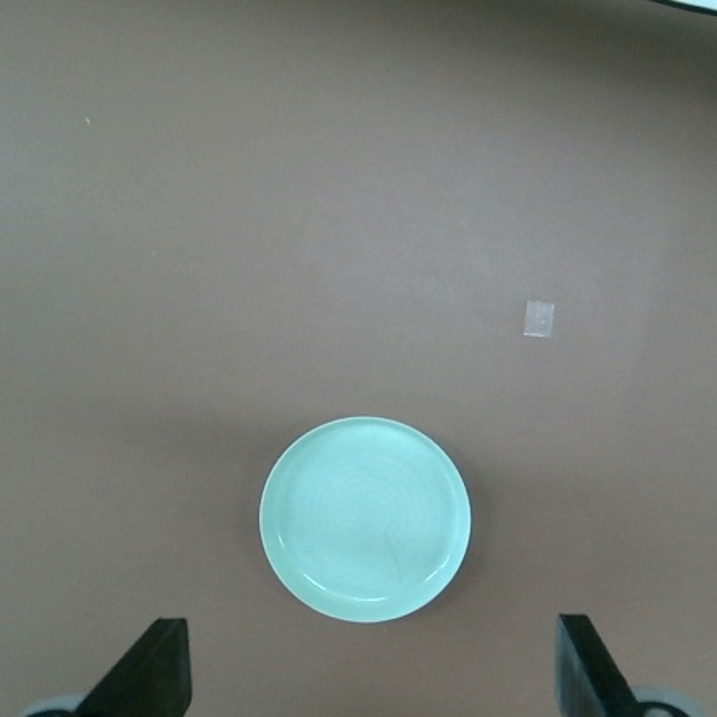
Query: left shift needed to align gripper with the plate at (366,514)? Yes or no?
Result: Yes.
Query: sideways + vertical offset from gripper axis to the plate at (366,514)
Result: Left: 3.2 centimetres, down: 8.1 centimetres.
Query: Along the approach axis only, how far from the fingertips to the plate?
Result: Around 39.0 centimetres.
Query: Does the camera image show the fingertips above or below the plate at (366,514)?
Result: Below.
